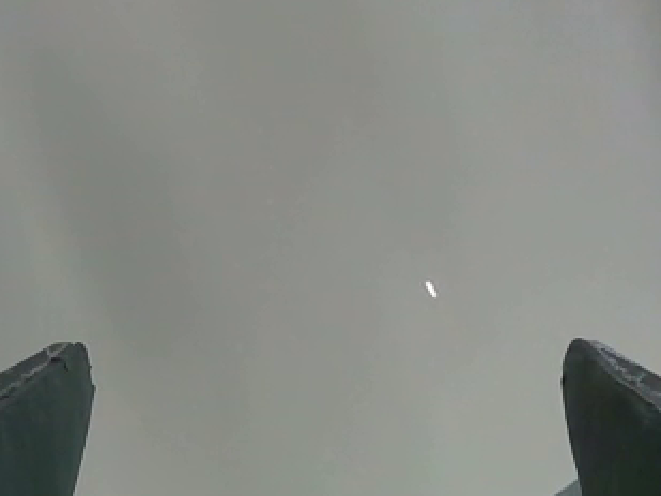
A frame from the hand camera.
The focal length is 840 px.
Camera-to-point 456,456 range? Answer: 37.7 centimeters
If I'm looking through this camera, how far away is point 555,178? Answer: 40.9 centimeters
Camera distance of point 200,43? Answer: 33.5 centimeters
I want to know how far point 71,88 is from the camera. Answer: 31.2 centimeters
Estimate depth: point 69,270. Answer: 30.8 centimeters
